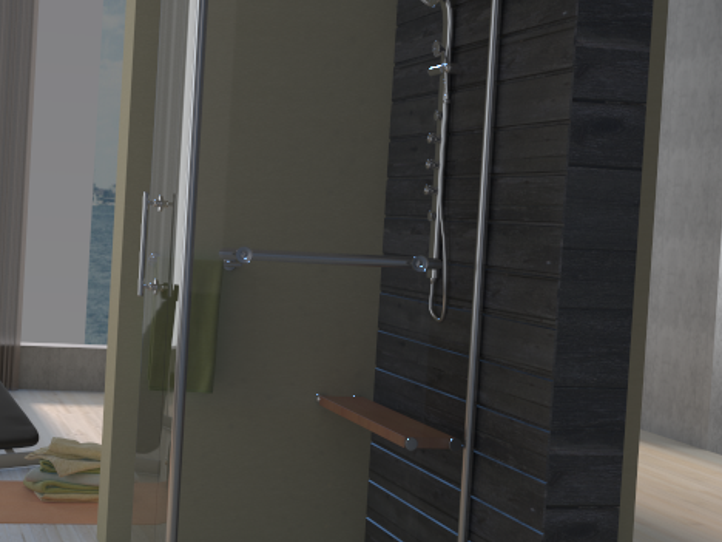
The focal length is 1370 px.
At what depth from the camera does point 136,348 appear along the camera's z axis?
4.37m

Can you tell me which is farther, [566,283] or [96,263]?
[96,263]

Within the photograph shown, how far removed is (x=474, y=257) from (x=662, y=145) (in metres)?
4.57

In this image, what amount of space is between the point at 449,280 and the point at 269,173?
585mm

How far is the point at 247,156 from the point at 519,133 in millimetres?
718

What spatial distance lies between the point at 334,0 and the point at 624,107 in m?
0.80

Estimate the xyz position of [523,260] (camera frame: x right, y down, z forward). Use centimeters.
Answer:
(42, -3, 362)

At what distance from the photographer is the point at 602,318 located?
137 inches

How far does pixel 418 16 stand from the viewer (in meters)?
3.72

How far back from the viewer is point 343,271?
369 cm

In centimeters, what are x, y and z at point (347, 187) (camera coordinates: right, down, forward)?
(-4, -22, 368)

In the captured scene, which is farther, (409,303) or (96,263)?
(96,263)

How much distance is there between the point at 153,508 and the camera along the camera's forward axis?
377cm

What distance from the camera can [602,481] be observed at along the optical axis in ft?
11.5

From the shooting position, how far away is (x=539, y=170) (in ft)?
11.7

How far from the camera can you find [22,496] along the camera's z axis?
5074 mm

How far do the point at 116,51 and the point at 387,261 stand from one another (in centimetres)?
3593

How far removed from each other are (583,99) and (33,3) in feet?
16.7

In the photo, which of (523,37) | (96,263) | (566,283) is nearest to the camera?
(566,283)

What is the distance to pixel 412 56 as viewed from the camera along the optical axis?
372 centimetres

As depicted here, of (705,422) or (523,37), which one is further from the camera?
(705,422)

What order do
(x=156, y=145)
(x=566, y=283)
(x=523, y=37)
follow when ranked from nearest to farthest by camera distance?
1. (x=566, y=283)
2. (x=523, y=37)
3. (x=156, y=145)

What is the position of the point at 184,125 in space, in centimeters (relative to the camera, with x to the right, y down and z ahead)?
(-47, -39, 361)
